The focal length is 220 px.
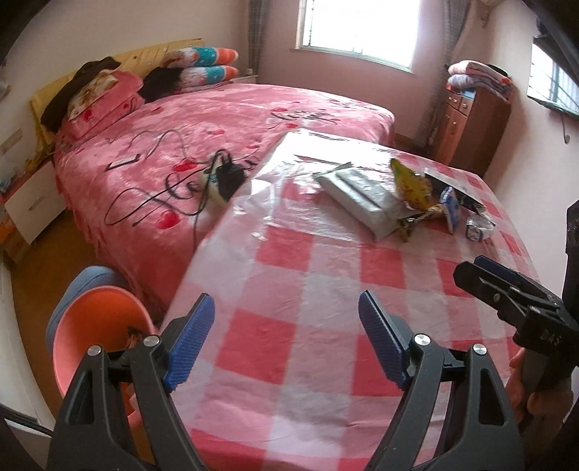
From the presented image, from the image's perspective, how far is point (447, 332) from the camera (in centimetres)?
17.1

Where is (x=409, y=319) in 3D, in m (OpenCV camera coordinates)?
(0.122, 0.082, 0.186)

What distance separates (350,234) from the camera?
26.4 centimetres

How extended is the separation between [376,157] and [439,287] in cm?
31.8

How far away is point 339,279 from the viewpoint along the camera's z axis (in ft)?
0.71

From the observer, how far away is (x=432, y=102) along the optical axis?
1.72 m

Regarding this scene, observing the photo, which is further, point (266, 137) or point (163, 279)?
point (266, 137)

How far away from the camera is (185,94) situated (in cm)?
139.7

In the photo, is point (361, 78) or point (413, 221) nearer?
point (413, 221)

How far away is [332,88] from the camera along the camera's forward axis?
2.20 metres

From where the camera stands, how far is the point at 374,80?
6.270 ft

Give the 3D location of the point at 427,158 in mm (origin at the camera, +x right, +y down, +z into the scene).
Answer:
(1500, -828, 1906)

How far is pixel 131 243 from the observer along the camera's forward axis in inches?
14.82

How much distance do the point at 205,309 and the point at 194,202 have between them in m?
0.38

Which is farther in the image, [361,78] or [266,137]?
[361,78]

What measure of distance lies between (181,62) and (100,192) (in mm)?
1599

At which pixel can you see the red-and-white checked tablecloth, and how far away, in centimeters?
(285, 180), 33.3 centimeters

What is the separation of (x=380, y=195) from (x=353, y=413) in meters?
0.27
